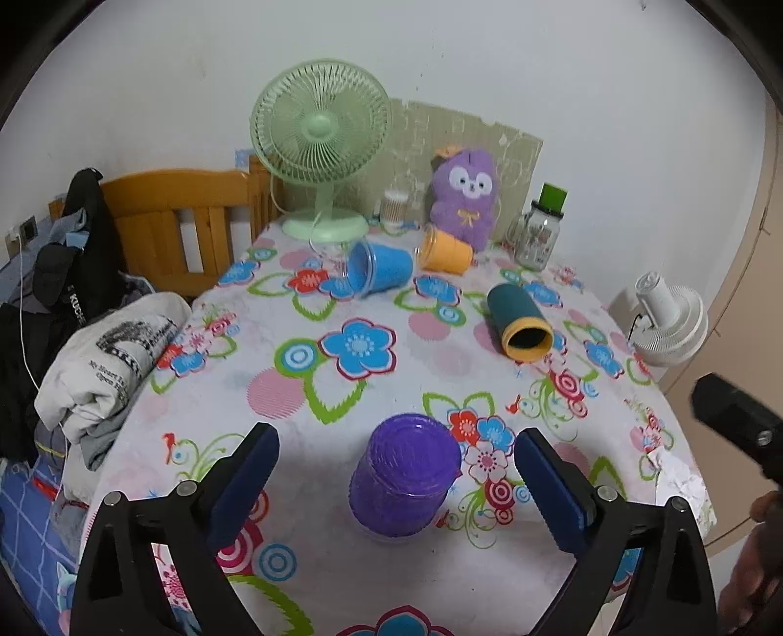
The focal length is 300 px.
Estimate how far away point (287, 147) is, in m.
0.361
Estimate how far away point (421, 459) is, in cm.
15.3
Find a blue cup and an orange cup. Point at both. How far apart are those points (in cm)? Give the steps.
Blue cup: at (376, 268), depth ≈ 36.4 cm
Orange cup: at (441, 252), depth ≈ 45.4 cm
Difference across the image ≈ 10.8 cm
Depth difference = 45.4 - 36.4 = 9.0 cm
Total distance = √(difference across the image² + depth difference²) = √(10.8² + 9.0²) = 14.1 cm
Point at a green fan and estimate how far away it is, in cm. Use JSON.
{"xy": [322, 118], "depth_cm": 33.4}
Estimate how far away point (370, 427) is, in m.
0.255
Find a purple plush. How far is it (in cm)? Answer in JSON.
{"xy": [463, 182], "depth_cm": 53.1}
